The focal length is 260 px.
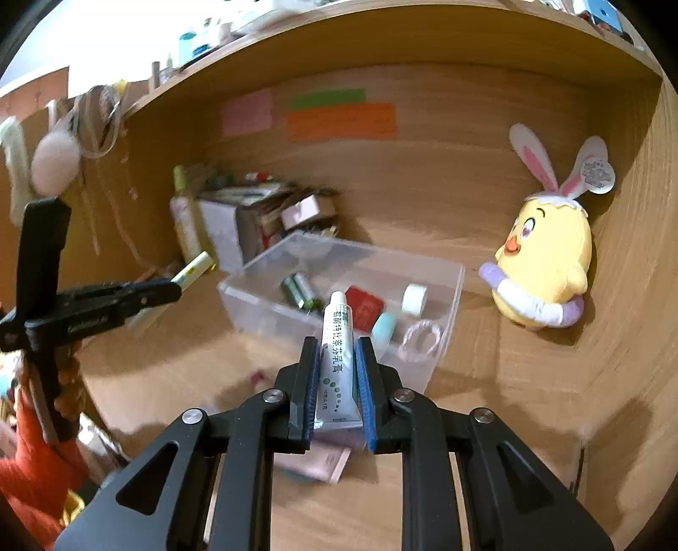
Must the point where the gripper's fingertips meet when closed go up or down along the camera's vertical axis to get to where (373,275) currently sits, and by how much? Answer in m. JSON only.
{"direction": "up", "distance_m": 0.045}

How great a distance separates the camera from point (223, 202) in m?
0.41

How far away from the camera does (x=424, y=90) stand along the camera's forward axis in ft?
0.99

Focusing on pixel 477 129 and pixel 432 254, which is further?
pixel 432 254

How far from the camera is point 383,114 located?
352mm

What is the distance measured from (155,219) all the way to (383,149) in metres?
0.49

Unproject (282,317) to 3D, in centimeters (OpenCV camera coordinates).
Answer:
(-5.2, 3.7, 26.3)

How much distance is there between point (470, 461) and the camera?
5.4 centimetres

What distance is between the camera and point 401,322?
1.087ft

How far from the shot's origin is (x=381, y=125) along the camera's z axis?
1.194ft

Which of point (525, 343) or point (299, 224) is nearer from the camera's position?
point (525, 343)

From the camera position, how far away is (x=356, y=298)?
0.35m

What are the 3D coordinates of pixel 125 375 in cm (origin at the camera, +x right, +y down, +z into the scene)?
(-29.5, 13.3, 26.5)

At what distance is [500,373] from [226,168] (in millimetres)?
654

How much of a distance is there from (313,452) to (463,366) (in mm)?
189

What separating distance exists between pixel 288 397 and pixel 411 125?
0.41m

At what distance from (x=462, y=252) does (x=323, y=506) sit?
420mm

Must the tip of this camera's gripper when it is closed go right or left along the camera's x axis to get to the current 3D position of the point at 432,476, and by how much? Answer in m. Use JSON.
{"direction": "right", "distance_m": 0.022}

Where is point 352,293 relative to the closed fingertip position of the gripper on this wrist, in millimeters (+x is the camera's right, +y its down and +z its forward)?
(25, -20, 233)

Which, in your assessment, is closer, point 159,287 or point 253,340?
point 159,287

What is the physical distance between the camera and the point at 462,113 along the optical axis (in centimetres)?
29.6

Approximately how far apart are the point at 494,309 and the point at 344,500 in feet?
1.04

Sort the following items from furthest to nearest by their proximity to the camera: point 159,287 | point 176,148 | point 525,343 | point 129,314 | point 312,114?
point 176,148 → point 312,114 → point 525,343 → point 159,287 → point 129,314

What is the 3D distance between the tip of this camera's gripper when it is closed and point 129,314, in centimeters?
15.5

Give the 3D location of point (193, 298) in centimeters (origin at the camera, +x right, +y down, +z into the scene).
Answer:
(-24.6, 3.0, 41.4)

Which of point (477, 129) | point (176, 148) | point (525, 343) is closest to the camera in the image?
point (525, 343)

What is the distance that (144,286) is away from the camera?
0.18 meters
